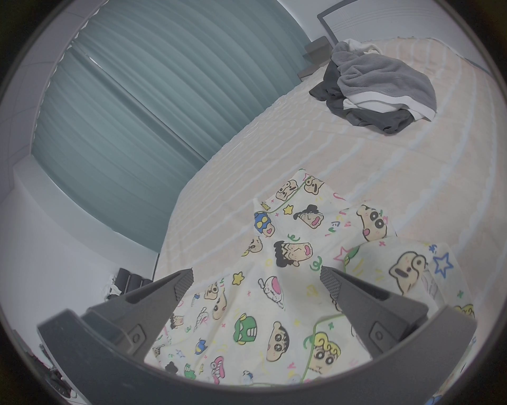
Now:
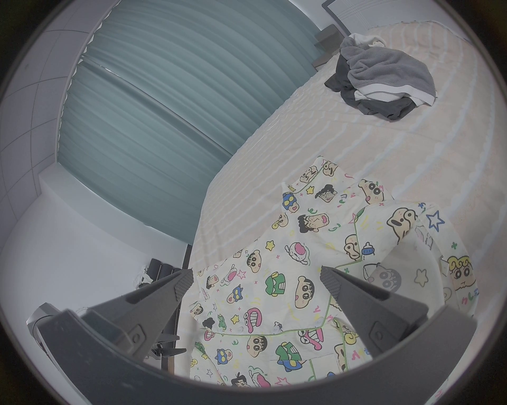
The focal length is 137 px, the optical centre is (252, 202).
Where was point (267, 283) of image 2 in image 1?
[236, 326]
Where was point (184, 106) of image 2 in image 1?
[161, 106]
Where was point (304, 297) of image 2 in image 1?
[276, 348]
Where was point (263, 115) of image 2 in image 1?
[243, 122]
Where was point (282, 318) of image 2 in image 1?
[253, 368]
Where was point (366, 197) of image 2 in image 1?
[365, 229]
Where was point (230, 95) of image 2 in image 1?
[210, 98]
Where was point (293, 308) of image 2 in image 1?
[265, 359]
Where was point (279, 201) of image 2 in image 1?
[250, 222]
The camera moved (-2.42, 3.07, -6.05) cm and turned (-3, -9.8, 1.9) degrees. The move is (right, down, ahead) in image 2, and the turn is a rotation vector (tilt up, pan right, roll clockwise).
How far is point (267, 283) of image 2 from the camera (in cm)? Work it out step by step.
Same point in image 1: (236, 326)
Lens distortion: too large to triangulate
Depth ≈ 25.1 cm
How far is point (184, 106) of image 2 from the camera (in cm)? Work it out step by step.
Same point in image 1: (161, 106)
Lens distortion: too large to triangulate
Depth ≈ 104.3 cm
